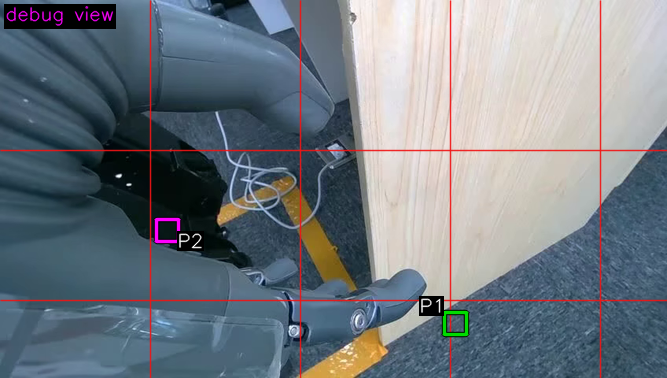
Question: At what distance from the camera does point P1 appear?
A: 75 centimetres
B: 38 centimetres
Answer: A

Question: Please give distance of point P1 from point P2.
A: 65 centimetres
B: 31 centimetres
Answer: A

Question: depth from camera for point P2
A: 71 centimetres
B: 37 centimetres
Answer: B

